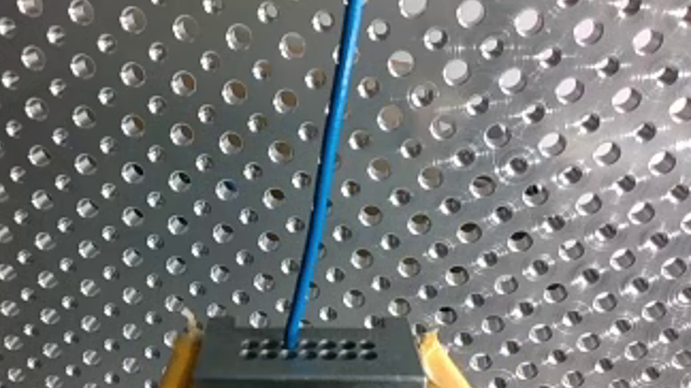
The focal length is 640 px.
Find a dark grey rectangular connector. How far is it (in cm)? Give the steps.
Position in the image: (342, 380)
Edge pixels: (195, 370), (423, 370)
Apparent span = 423 - 195 = 228 px
Physical span ≈ 4.0 cm
Depth = focal length · physical span / apparent span = 640 · 4.0 / 228 = 11.2 cm
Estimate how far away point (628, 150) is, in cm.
23.6
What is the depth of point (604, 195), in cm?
24.5
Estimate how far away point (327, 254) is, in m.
0.272
